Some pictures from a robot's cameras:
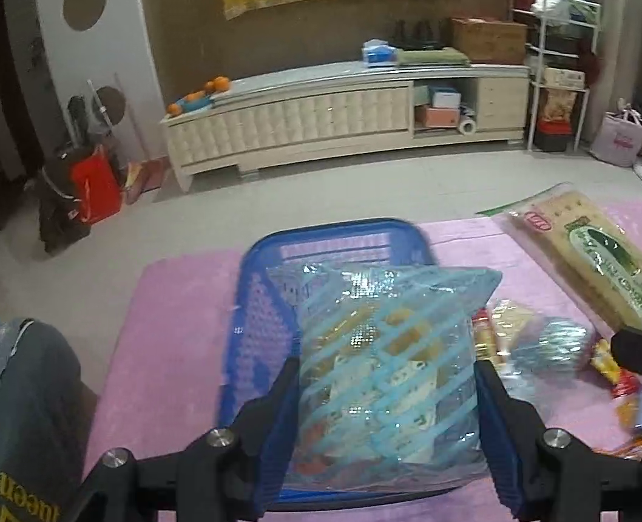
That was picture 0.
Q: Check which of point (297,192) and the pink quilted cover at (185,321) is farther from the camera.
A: That's point (297,192).
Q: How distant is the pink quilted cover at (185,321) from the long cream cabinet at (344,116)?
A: The distance is about 130 centimetres.
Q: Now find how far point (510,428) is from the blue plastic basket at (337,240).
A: Roughly 31 centimetres.
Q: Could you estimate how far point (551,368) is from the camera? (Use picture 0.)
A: That's 32 centimetres.
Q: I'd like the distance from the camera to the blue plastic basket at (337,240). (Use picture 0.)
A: Maybe 38 centimetres.
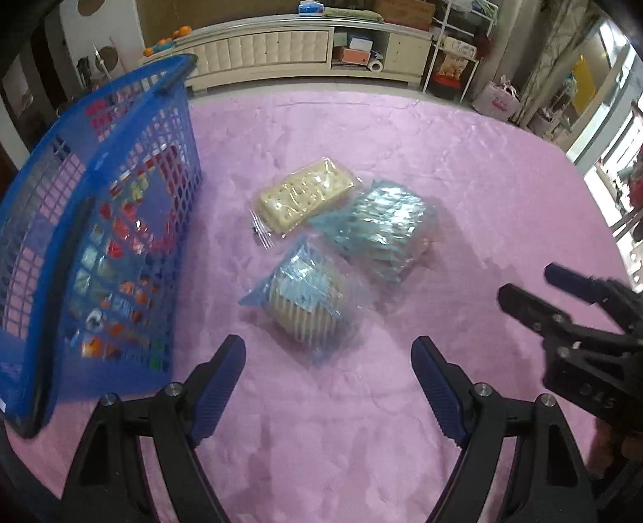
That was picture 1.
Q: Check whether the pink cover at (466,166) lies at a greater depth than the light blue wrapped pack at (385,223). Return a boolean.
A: True
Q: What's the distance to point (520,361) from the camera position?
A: Approximately 15 centimetres.
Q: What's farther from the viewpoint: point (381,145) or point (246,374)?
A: Point (381,145) is farther.
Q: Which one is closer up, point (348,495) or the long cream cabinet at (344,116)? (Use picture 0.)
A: That would be point (348,495).
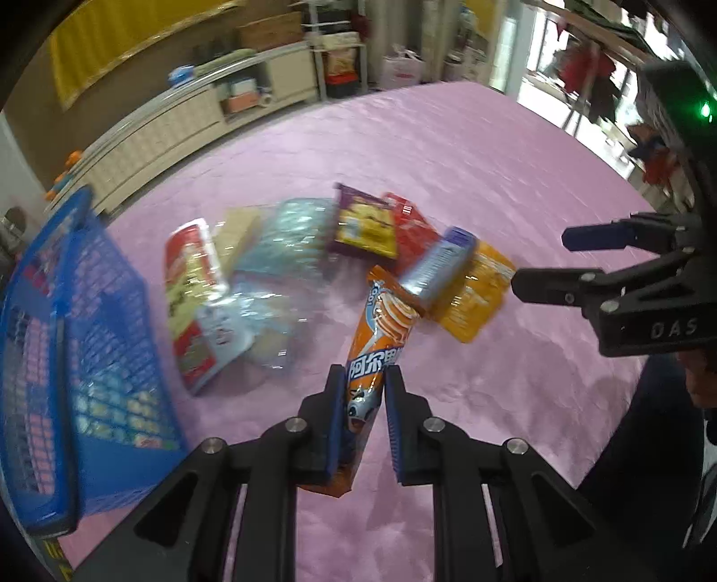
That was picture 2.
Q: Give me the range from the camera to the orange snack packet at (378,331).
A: It's roughly 12 centimetres from the lens.
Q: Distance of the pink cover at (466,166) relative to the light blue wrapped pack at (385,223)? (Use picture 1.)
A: My estimate is 19 centimetres.
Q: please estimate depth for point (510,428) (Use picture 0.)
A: Roughly 7 centimetres.
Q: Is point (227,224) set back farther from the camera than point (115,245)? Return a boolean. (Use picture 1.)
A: True
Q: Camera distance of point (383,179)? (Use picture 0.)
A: Depth: 152 centimetres.
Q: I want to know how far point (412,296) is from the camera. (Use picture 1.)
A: Point (412,296) sits about 18 centimetres away.
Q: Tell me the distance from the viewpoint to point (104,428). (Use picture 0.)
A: I'd estimate 37 centimetres.
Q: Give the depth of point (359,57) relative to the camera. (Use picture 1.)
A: Somewhere near 109 centimetres.
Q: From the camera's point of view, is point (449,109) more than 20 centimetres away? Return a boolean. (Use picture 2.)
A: True
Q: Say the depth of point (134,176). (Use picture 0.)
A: Roughly 182 centimetres.
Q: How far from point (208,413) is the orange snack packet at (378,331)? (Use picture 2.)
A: Somewhere around 15 centimetres.
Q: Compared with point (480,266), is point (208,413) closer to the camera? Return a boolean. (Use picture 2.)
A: True
